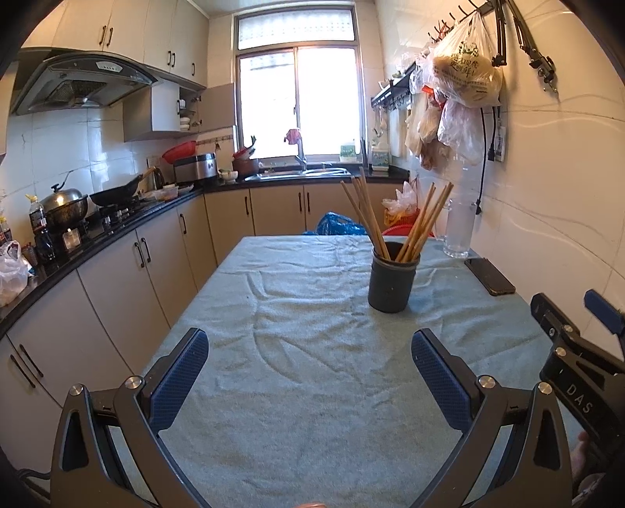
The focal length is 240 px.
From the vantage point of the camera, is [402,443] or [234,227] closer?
[402,443]

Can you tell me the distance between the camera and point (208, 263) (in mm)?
1661

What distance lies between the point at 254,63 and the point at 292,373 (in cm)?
245.6

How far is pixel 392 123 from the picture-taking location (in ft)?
5.070

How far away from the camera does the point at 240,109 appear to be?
180.1 cm

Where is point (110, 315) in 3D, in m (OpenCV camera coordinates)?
(-0.815, 0.223, 0.705)

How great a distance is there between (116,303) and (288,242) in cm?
78.6

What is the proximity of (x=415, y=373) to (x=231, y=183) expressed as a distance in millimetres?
1646

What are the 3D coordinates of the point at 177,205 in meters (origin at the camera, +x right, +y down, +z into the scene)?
(-0.785, -0.323, 1.227)

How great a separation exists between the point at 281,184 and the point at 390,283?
4.300 feet

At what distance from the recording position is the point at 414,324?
359 mm

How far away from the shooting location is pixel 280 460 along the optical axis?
0.577ft

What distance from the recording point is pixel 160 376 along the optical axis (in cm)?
6.8

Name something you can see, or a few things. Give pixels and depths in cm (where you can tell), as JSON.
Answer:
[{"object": "bright window", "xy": [297, 98]}, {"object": "sink", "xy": [305, 174]}, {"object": "dark counter", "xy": [117, 231], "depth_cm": 76.5}]

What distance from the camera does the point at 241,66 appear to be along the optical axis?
5.388 ft

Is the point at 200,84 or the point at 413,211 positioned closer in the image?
the point at 413,211

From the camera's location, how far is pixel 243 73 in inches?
65.88

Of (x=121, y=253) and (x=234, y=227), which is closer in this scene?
(x=121, y=253)
